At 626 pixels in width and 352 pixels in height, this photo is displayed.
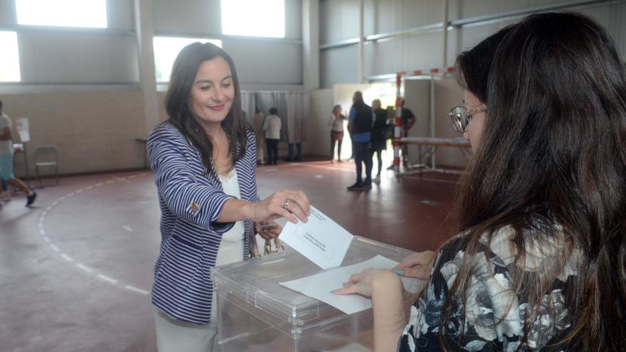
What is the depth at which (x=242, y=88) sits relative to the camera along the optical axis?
13.9 m

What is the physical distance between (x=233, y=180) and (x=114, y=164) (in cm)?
1143

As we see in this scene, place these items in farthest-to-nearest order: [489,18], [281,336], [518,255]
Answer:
[489,18] > [281,336] > [518,255]

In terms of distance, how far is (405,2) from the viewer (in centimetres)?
1252

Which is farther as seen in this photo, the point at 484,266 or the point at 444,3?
the point at 444,3

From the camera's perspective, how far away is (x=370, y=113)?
26.6ft

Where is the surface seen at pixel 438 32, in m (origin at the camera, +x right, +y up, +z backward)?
(2.93, 3.36, -11.66)

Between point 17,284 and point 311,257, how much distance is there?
388 cm

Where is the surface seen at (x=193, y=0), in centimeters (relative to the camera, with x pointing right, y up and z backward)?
(-313, 459, -1303)

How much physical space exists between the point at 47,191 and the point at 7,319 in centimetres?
636

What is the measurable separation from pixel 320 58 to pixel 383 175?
20.0 ft

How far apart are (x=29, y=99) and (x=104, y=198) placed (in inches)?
167

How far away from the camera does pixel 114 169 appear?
12078 mm

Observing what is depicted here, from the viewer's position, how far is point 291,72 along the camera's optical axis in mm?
14930

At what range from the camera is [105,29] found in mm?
11758

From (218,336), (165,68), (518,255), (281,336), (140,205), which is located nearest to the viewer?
(518,255)

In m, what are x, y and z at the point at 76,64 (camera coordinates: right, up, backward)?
(-5.48, 2.59, -11.55)

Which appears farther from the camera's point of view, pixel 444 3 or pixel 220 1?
pixel 220 1

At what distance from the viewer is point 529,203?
0.71 meters

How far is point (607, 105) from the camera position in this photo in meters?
0.71

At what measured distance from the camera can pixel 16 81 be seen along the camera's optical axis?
36.0 feet

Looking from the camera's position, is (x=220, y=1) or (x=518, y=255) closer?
(x=518, y=255)

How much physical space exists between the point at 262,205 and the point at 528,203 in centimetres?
64
